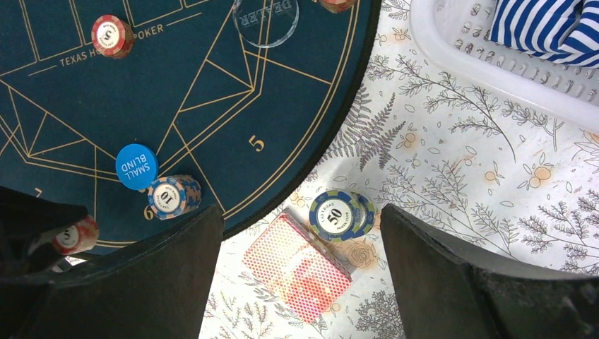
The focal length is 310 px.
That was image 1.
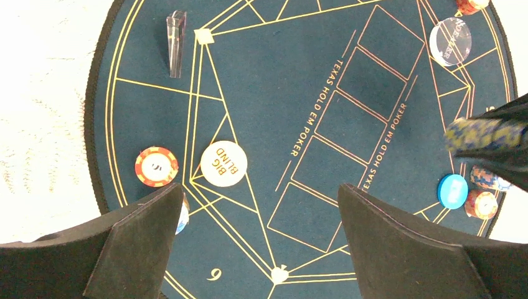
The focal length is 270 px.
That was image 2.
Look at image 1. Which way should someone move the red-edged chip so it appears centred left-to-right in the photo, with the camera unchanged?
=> right
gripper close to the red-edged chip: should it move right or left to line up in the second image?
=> left
